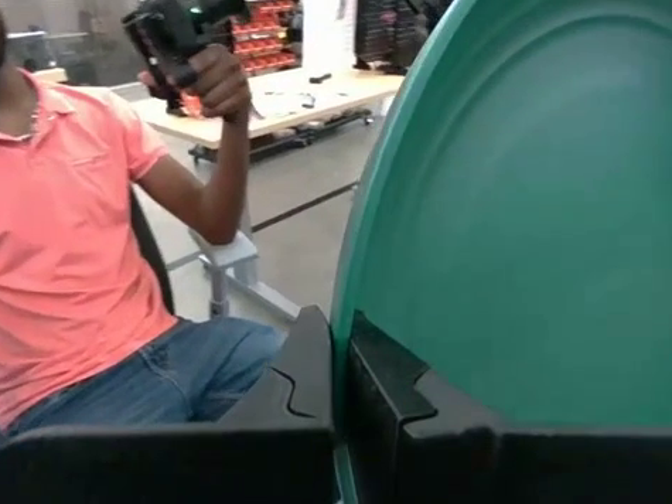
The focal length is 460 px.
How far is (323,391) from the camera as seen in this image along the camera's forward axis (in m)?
0.067

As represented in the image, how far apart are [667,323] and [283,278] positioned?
2.044m

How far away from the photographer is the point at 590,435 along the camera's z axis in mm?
37

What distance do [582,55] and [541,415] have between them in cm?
11.2

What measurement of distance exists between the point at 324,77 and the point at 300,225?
920 millimetres

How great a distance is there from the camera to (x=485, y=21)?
0.371ft

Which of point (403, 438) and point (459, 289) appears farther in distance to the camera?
point (459, 289)

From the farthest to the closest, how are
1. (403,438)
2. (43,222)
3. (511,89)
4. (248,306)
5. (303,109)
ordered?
(248,306) > (303,109) > (43,222) > (511,89) > (403,438)

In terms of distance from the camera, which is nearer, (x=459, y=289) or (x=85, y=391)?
(x=459, y=289)

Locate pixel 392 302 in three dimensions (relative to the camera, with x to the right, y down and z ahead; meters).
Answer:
(0.015, 0.014, 0.127)

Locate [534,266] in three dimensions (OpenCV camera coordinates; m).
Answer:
(0.060, 0.005, 0.146)

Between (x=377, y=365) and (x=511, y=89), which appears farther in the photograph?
(x=511, y=89)

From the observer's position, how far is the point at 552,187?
0.142m

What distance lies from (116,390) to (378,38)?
1.861 metres

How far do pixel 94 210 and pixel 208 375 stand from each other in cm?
32.7

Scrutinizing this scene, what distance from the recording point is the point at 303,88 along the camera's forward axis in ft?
5.919

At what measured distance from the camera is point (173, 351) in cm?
75.8

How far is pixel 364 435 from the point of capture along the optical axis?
0.081 m

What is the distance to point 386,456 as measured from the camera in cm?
6.9

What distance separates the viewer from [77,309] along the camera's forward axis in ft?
2.265

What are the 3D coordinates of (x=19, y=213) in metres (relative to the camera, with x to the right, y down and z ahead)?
(-0.464, -0.057, 0.626)

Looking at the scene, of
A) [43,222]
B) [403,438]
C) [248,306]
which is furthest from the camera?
[248,306]

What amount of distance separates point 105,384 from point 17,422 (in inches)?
5.40
